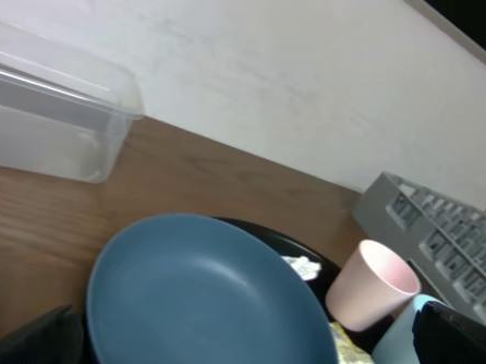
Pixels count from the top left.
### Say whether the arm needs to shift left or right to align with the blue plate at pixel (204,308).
left

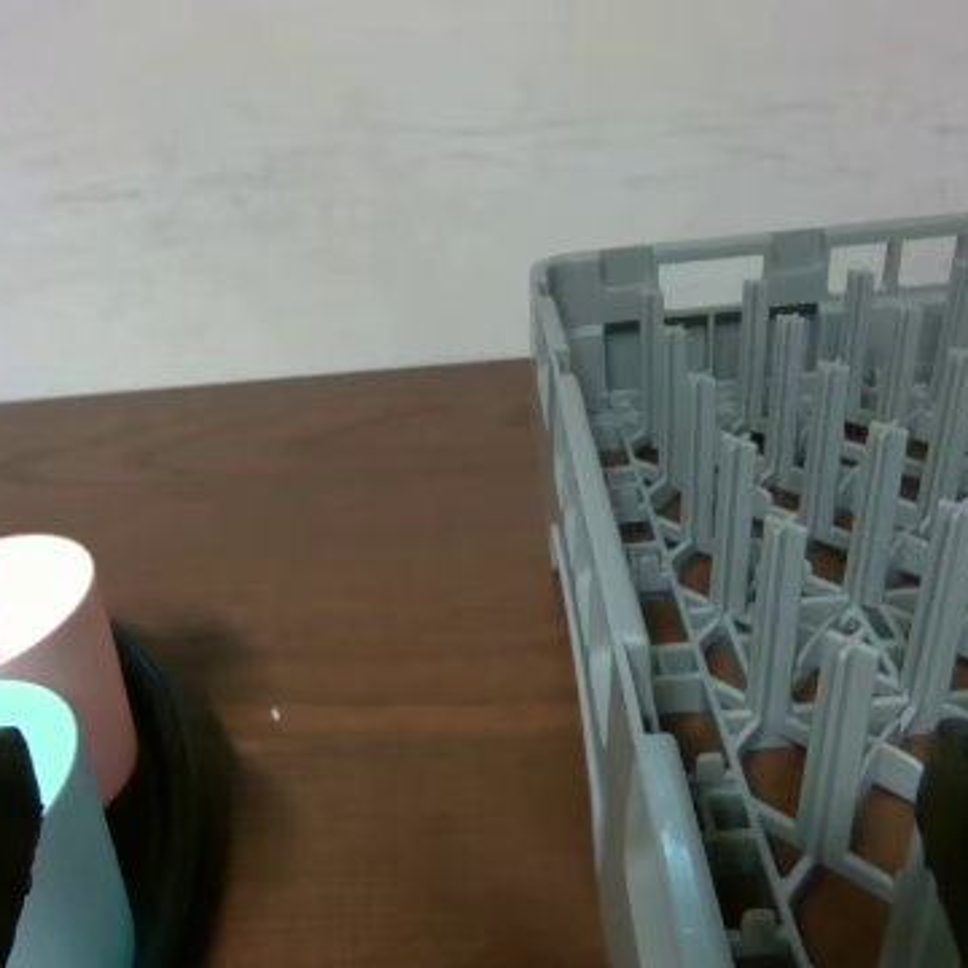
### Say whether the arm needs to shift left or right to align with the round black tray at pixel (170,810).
left

